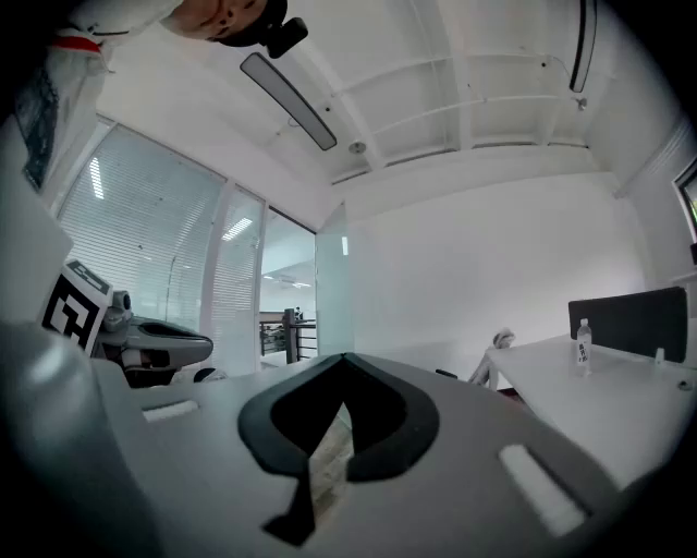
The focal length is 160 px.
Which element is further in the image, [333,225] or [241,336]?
[333,225]

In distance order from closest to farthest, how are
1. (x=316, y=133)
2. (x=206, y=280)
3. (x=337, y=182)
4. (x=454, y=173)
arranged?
(x=206, y=280), (x=316, y=133), (x=454, y=173), (x=337, y=182)

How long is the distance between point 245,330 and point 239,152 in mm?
1618

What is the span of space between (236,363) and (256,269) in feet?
2.523

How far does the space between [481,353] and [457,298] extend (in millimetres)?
625

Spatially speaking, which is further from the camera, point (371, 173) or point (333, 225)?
point (371, 173)

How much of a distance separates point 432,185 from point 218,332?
2820 millimetres

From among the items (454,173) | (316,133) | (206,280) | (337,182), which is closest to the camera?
(206,280)

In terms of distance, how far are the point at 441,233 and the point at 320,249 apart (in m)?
1.458

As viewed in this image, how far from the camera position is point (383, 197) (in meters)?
2.276

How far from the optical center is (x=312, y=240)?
2111 millimetres

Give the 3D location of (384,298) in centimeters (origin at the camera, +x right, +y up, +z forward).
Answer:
(42.6, -30.1, 186.4)

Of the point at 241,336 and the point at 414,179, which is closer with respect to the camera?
the point at 241,336

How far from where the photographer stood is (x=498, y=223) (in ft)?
4.519

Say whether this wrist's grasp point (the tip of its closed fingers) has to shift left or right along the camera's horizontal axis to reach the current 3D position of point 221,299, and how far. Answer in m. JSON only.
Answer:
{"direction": "left", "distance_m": 0.900}

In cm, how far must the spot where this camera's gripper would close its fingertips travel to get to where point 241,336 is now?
133.5

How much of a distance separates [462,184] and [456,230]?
0.791 meters

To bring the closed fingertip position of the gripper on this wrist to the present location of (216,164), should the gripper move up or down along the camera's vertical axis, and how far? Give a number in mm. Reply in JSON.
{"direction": "up", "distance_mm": 945}

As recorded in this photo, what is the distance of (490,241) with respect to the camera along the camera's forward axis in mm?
1403

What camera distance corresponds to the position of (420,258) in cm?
174.5

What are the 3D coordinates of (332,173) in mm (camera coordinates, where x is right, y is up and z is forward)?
(-279, 1760, 2673)

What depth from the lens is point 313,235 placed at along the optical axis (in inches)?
84.94

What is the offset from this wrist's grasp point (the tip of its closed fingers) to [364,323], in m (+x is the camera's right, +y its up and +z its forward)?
(0.200, -0.563, 1.819)

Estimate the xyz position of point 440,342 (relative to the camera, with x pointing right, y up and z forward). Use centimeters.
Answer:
(95.2, -72.9, 148.8)

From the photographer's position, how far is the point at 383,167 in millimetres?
2339

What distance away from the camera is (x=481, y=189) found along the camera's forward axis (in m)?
1.498

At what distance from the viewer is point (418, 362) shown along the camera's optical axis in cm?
154.7
